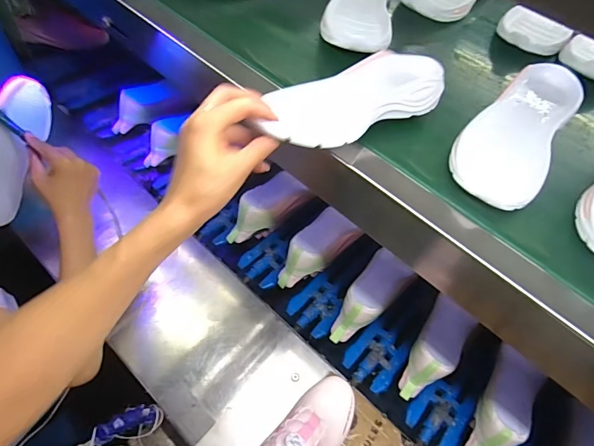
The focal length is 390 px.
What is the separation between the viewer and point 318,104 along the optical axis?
41.5 cm

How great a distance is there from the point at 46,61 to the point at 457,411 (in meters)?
1.294

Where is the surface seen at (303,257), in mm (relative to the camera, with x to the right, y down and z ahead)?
(12, 64, 711)

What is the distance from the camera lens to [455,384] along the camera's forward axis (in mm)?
707

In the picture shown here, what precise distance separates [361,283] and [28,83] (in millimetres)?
640

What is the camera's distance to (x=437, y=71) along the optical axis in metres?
0.444

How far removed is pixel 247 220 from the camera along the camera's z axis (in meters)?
0.759

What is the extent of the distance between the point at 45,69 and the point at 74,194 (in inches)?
27.55

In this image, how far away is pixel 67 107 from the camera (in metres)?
1.012

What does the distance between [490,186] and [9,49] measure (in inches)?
43.79

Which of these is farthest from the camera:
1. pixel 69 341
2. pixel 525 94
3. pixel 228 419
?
pixel 228 419

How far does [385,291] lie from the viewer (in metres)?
0.691

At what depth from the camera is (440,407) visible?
681mm

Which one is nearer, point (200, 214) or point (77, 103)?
point (200, 214)

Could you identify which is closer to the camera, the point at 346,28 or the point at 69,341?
the point at 69,341

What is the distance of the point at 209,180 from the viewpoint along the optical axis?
31.7cm

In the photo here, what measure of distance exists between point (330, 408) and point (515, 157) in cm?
42.8

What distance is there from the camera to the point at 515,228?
39.7 cm

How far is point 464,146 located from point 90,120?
87.0 centimetres

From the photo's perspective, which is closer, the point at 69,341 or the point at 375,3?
the point at 69,341

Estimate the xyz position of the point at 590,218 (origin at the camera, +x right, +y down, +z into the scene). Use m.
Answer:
(0.291, -0.004, 0.385)

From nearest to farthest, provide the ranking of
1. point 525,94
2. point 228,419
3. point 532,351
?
1. point 525,94
2. point 532,351
3. point 228,419

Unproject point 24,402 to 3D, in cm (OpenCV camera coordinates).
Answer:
(-19.1, 12.6, 27.2)
